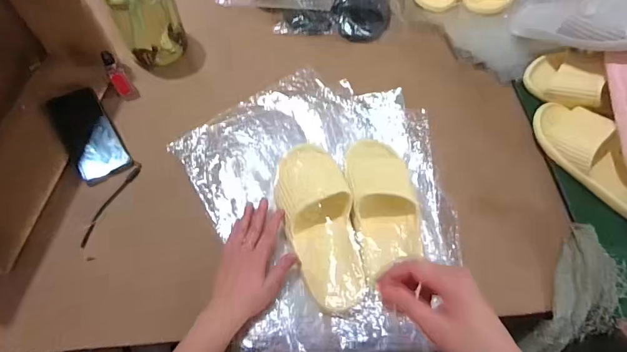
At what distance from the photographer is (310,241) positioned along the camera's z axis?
0.53m

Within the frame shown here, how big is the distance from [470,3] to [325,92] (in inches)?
16.91

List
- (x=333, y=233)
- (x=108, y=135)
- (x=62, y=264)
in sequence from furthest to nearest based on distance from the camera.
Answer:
(x=108, y=135)
(x=62, y=264)
(x=333, y=233)

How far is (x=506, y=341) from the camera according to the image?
35.2 cm

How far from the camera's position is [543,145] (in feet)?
2.18

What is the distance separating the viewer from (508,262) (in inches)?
23.51

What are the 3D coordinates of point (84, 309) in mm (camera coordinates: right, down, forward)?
(-340, 198, 557)

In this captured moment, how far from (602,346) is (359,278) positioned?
714mm

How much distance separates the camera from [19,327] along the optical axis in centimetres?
51.2

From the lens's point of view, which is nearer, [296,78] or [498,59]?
[296,78]

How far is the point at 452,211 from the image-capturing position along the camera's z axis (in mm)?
615

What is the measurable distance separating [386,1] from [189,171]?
538 mm

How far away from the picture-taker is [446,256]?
0.57 metres

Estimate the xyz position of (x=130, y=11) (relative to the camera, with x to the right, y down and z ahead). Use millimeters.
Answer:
(-309, -277, 631)

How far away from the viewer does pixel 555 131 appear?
67.0 centimetres

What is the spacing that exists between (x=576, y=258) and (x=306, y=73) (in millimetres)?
539

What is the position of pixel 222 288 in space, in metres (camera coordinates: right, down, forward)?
(-0.125, 0.153, 0.510)

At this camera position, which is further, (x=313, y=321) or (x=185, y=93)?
(x=185, y=93)

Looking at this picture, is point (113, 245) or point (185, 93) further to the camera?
point (185, 93)

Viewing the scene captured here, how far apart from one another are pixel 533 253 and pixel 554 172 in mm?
162

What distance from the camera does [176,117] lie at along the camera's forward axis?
0.69m

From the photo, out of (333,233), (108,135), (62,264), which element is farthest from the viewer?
(108,135)

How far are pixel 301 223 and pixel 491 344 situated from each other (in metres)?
0.28
